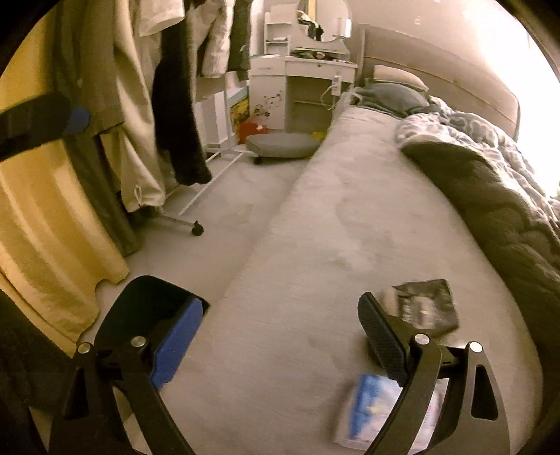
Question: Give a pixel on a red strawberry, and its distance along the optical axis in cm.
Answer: No red strawberry in view, so I can't say.

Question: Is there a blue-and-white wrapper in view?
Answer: Yep

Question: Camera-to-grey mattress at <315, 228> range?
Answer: 24.4 centimeters

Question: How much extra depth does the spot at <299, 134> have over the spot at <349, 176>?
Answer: 103.6 centimeters

